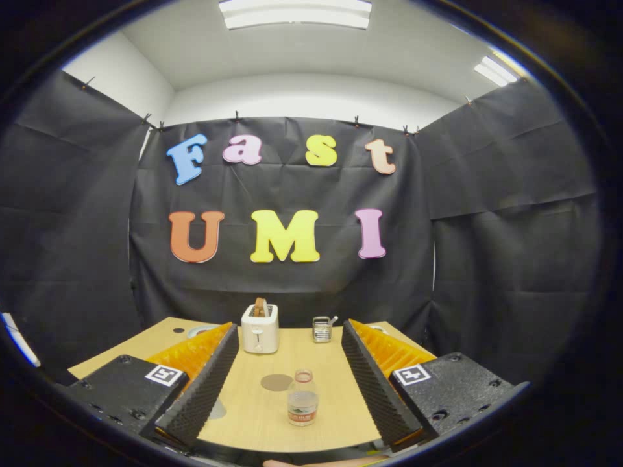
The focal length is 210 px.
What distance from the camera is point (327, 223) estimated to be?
1096 millimetres

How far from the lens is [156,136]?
1.052 meters

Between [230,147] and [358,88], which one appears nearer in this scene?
[230,147]

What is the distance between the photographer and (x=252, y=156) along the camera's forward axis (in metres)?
1.119

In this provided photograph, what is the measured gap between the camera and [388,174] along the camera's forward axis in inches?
47.14

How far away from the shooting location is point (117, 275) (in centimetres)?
78.7

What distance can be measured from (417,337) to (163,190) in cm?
186.4

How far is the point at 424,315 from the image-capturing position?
108.0 centimetres

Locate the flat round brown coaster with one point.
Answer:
(276, 382)

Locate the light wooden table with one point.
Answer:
[257,421]

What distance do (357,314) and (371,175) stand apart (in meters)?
0.894

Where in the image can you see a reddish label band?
(302,417)

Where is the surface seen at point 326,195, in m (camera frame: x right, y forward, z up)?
(0.081, 1.132, 0.235)

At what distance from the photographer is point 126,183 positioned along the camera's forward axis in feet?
2.927

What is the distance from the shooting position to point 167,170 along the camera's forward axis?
3.435 feet

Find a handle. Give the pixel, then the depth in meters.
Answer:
(333,320), 0.773 meters

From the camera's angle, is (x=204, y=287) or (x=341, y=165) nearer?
(x=204, y=287)

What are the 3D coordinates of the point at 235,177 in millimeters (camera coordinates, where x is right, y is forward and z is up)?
(-413, 1083, 360)

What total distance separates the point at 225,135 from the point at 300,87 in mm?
828

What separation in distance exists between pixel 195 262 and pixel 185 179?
1.833ft
